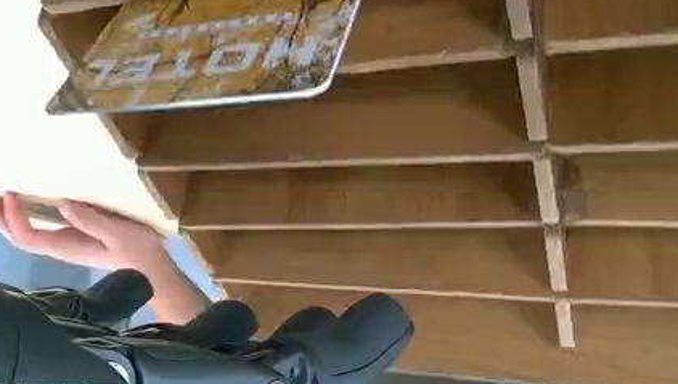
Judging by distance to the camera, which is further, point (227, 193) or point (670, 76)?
point (227, 193)

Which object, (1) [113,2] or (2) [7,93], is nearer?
(1) [113,2]

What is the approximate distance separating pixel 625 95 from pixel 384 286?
0.082 meters

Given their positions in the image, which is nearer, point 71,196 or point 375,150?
point 375,150

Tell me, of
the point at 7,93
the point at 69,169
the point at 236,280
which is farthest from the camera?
the point at 69,169

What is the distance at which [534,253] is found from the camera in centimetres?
19.1

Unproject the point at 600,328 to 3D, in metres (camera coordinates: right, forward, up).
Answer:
(0.070, 0.204, -0.037)

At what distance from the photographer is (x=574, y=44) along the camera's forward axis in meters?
0.131

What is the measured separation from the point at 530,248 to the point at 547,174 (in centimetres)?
3.9

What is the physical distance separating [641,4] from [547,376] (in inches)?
4.48

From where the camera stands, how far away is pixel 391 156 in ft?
0.529

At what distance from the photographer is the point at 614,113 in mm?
150

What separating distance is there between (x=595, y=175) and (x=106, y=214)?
499 millimetres

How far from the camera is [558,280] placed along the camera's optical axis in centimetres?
18.1

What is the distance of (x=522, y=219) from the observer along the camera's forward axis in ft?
0.560

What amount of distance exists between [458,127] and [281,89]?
0.065 meters

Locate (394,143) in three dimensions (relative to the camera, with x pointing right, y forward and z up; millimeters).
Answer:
(12, 162, 11)

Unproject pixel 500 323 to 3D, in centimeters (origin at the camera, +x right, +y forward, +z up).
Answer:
(4.6, 21.3, -3.8)

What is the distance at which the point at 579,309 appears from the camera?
0.207 metres

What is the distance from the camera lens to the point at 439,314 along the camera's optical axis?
219 millimetres

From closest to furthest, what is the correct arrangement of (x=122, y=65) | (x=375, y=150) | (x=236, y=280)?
(x=122, y=65), (x=375, y=150), (x=236, y=280)

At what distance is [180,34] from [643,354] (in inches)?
5.92

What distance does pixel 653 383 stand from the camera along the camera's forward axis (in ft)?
0.646
